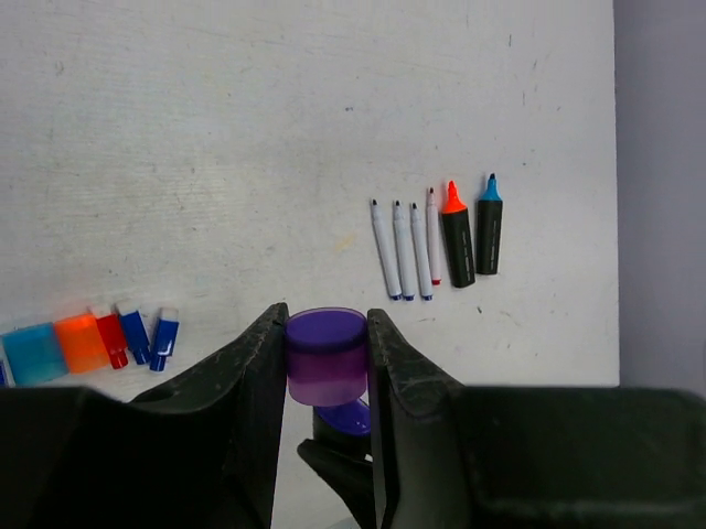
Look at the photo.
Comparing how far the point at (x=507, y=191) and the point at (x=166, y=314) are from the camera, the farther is the point at (x=507, y=191).
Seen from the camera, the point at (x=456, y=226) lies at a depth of 39.4 cm.
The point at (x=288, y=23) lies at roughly 31.5 cm from the camera.
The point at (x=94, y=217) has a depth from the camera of 25.8 cm.
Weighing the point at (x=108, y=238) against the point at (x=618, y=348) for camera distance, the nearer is the point at (x=108, y=238).
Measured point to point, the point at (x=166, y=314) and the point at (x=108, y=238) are 5.8 cm apart.
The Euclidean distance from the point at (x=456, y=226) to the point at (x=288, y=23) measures 21.6 cm.
